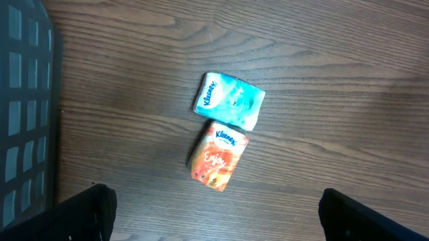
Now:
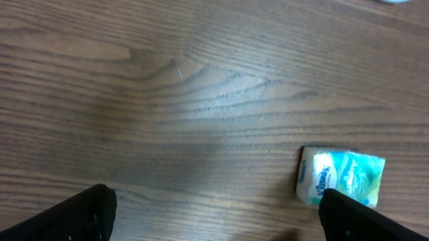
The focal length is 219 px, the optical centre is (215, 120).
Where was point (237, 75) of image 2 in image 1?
[251, 37]
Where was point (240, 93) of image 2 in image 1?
[253, 51]
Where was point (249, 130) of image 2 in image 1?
[261, 80]
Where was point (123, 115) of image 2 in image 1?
[169, 66]
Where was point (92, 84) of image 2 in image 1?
[148, 43]
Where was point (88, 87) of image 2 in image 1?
[145, 45]
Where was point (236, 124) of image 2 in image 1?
[251, 74]
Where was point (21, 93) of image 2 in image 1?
[99, 49]
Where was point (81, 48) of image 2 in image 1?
[140, 17]
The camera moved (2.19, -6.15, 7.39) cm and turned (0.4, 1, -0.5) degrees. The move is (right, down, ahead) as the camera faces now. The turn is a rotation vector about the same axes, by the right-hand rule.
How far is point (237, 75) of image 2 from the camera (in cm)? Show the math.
Match in image 1: (251, 37)
Lens distortion: small
Corrected for the turn = (251, 37) rotated by (-0.4, -1, 0.5) degrees = (248, 39)
Shift in y = 39 − 75 = -36 px
Pixels from centre = 39 − 120 = -81 px
Depth = (focal length × move down − pixels from centre × move ahead) / shift = (219 × (-6.15) − (-81) × 7.39) / (-36) = (-1346.85 − (-598.59)) / (-36) = -748.26 / (-36) = 20.8 cm
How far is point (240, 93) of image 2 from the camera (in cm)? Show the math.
Match in image 1: (253, 51)
Lens distortion: small
Corrected for the turn = (253, 51) rotated by (-0.4, -1, 0.5) degrees = (250, 53)
Shift in y = 53 − 93 = -40 px
Pixels from centre = 53 − 120 = -67 px
Depth = (focal length × move down − pixels from centre × move ahead) / shift = (219 × (-6.15) − (-67) × 7.39) / (-40) = (-1346.85 − (-495.13)) / (-40) = -851.72 / (-40) = 21.3 cm
